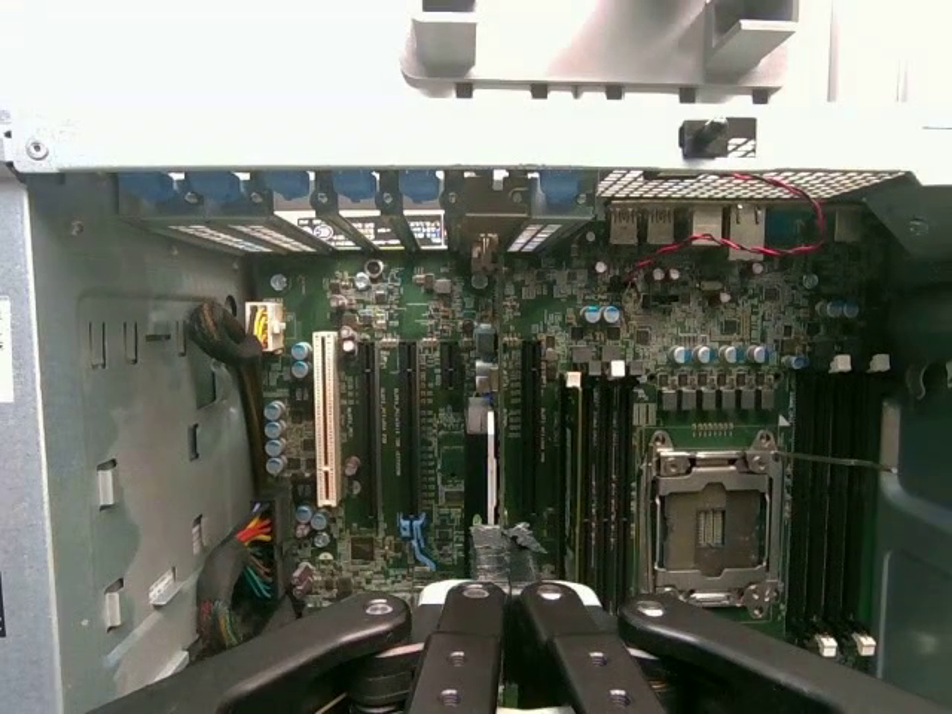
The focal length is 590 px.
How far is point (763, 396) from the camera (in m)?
0.299
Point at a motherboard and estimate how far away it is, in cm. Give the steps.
Pixel: (597, 394)
Edge pixels: (265, 393), (871, 436)
Apparent size = √((871 - 265)² + (436 - 393)²) = 608 px
Physical size ≈ 31.6 cm
Depth = focal length × physical size / apparent size = 590 × 31.6 / 608 = 30.7 cm
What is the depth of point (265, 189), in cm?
18.2
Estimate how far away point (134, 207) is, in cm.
18.2
